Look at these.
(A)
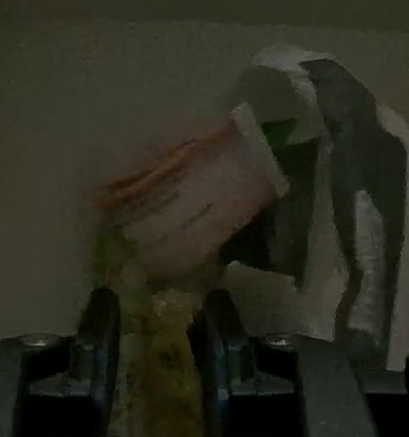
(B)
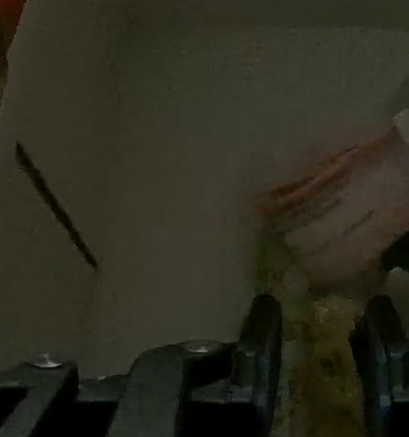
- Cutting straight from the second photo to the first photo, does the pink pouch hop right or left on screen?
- left
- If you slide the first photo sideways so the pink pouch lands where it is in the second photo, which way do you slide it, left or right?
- right
